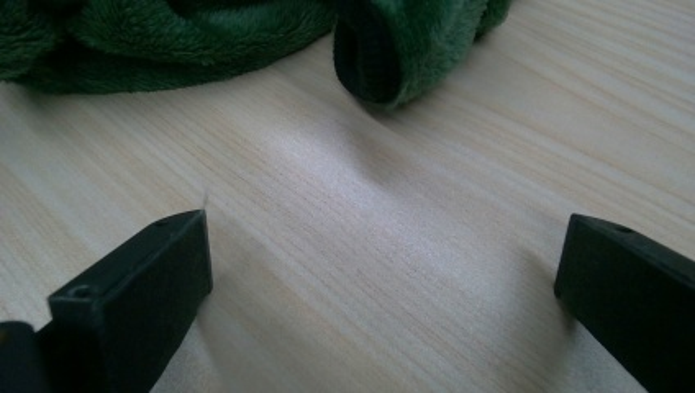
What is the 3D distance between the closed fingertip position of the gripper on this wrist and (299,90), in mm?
55

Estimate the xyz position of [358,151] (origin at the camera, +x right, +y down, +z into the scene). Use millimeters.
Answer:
(4, -15, 119)

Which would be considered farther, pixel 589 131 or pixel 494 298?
pixel 589 131

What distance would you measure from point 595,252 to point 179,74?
5.43 inches

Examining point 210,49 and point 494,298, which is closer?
point 494,298

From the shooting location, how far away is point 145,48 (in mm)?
116

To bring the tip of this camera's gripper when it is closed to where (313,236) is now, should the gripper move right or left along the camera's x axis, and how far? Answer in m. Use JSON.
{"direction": "left", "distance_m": 0.019}

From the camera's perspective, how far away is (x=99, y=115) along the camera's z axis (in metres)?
0.126

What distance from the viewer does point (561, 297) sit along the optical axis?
9.4 centimetres

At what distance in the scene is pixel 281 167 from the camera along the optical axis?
11.6 cm

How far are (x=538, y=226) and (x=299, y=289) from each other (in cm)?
7.3

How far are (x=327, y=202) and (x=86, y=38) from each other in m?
0.094

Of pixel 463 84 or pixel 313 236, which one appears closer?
pixel 313 236

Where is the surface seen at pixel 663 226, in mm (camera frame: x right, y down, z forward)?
(95, 9, 106)

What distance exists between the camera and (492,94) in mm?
130

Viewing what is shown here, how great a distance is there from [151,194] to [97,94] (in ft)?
0.169

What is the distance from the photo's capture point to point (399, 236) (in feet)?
0.345

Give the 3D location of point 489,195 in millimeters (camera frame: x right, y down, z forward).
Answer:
(44, 0, 111)

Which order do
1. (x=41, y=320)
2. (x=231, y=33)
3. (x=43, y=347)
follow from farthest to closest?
(x=231, y=33) → (x=41, y=320) → (x=43, y=347)

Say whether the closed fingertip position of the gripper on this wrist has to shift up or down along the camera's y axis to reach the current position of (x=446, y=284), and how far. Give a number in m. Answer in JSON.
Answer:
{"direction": "down", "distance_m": 0.018}

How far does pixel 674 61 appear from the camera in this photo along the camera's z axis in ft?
0.447

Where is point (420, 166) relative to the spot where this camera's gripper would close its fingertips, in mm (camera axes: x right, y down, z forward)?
(15, -16, 4)

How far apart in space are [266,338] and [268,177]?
0.158 ft

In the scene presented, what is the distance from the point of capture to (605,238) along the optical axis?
69mm

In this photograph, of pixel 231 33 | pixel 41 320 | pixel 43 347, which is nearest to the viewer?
pixel 43 347

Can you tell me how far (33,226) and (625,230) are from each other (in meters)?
0.155

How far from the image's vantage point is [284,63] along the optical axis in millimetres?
137
